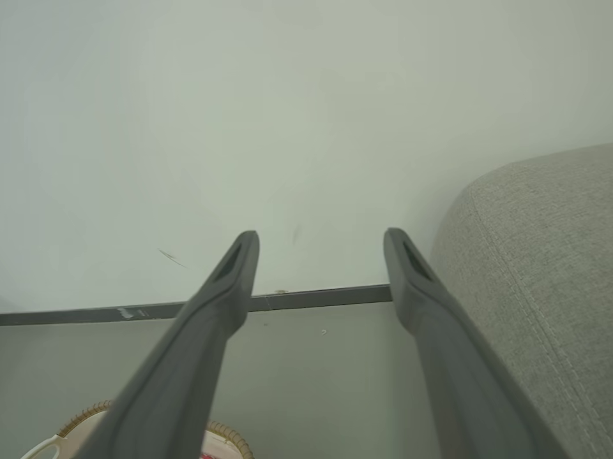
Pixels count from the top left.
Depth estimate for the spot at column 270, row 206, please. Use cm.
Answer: 49.0 cm.
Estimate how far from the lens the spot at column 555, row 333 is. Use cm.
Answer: 17.1 cm.
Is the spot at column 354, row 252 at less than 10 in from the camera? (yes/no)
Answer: No.
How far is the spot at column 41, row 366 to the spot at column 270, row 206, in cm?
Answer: 65.3 cm.
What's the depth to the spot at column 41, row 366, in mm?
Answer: 669 mm.
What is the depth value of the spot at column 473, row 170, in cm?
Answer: 41.8 cm.
